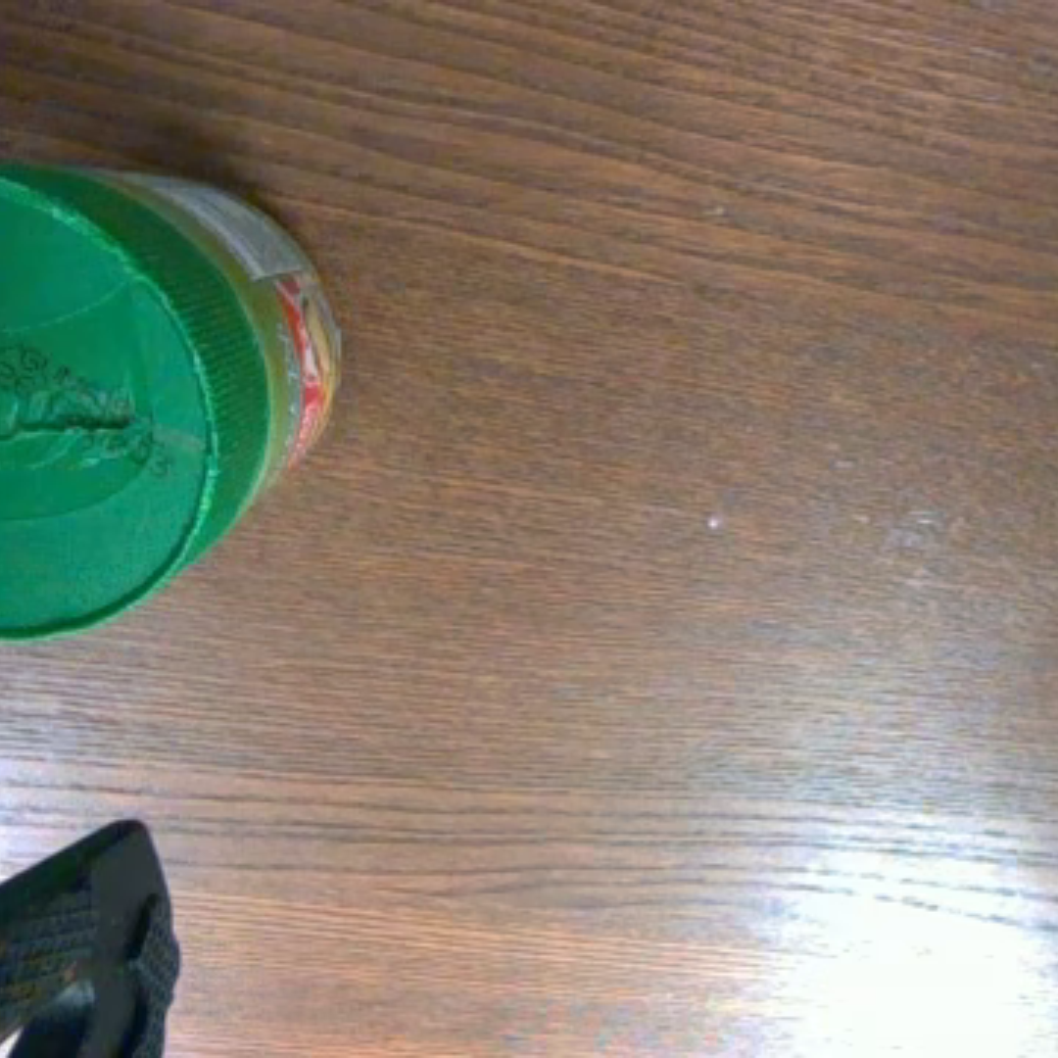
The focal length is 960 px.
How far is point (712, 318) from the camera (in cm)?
21.5
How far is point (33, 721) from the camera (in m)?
0.23
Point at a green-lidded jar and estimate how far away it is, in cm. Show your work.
Pixel: (24, 354)
Edges: (20, 166), (20, 636)
Size in pixels = 636 - 166 = 470 px
Real size ≈ 6.6 cm
Distance from the camera = focal length · real size / size in pixels = 960 · 6.6 / 470 = 13.5 cm
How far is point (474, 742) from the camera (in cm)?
24.4
